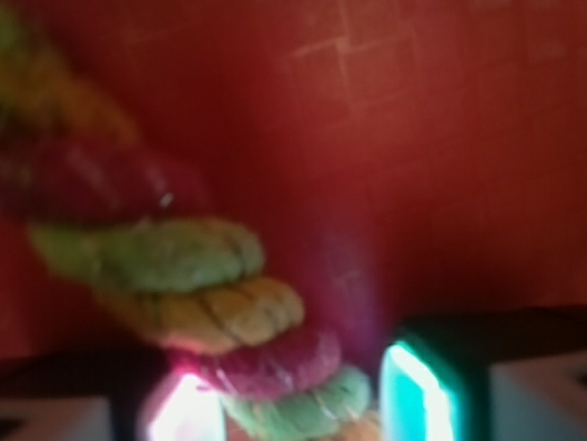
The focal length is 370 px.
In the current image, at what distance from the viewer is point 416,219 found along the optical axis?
0.058m

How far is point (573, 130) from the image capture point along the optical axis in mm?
56

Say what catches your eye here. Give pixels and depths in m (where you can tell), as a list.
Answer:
- rope (239, 347)
- tray (461, 137): 0.055 m

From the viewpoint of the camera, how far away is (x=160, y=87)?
49mm

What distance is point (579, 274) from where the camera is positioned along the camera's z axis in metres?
0.064

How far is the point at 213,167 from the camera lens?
2.07 inches

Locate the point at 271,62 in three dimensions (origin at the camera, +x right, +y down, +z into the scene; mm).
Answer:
(-3, -21, 49)

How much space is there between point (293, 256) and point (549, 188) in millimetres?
44

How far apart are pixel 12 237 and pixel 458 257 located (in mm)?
69

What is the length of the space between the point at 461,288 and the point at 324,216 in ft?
0.092

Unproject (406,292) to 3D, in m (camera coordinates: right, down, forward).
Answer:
(0.019, 0.012, 0.061)

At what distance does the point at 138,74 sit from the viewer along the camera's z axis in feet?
0.158

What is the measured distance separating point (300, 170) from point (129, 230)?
26mm

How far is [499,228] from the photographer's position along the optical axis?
60 millimetres

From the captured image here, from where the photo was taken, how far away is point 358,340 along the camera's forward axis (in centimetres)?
6.1
